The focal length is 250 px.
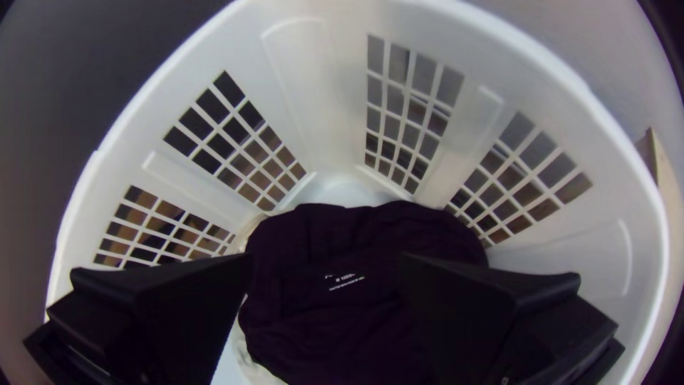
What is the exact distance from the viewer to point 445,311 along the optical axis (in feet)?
0.217

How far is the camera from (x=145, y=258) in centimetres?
20.4

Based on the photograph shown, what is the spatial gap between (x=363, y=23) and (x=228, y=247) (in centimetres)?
28.7

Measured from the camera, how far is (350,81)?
0.206 m

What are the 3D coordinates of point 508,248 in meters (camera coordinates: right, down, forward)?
(0.194, 0.054, 0.203)

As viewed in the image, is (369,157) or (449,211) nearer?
(449,211)

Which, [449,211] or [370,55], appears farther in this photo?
[449,211]

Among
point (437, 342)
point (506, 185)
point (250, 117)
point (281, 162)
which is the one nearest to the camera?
point (437, 342)

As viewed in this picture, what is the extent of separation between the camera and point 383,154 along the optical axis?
0.264 meters

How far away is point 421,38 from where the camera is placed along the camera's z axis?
12.9cm

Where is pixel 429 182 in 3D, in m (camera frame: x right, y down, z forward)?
(0.110, -0.016, 0.240)

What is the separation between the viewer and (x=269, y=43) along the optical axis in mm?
175

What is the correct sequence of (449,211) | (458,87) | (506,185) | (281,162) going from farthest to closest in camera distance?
1. (281,162)
2. (449,211)
3. (506,185)
4. (458,87)

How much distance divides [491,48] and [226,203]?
0.277m

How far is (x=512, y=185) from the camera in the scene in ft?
0.517

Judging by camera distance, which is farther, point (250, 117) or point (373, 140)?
point (373, 140)

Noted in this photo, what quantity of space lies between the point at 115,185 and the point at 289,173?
0.661 feet

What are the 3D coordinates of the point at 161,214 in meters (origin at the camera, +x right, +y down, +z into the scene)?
(-0.159, 0.017, 0.201)

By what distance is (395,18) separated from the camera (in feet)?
0.422

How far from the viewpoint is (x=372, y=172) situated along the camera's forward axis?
0.309 metres

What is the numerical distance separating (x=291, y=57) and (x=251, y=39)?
0.039 meters

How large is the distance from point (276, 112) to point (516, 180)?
22.5 centimetres

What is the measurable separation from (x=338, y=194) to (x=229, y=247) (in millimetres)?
160
